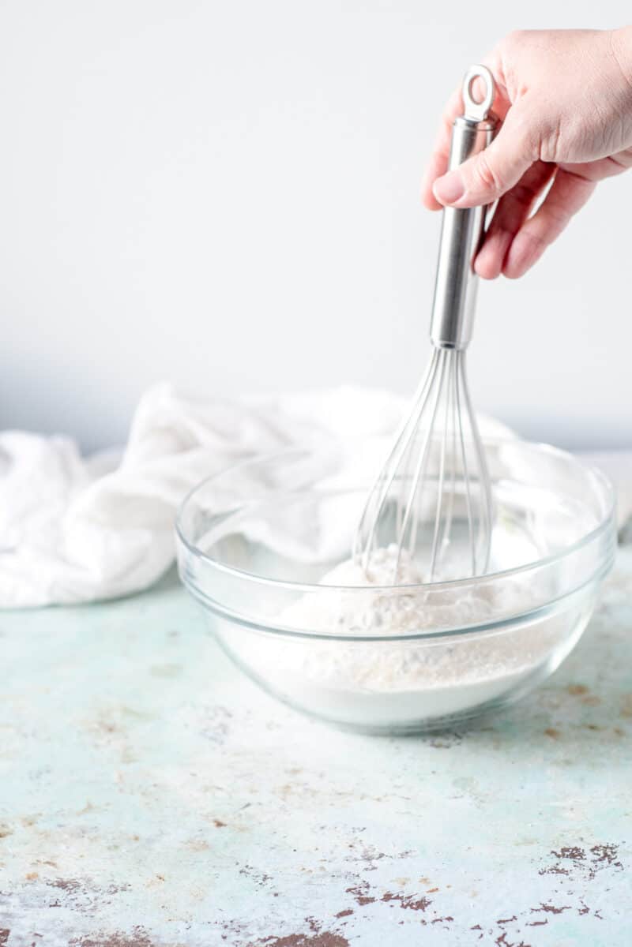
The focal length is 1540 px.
the stainless steel handle at (462, 224) breadth - 2.0cm
bigger (the glass mixing bowl at (400, 625) or the stainless steel handle at (462, 224)) - the glass mixing bowl
the stainless steel handle at (462, 224) camera distance - 72.0cm
distance from camera to the glass mixing bowl at (400, 625) - 69.5cm
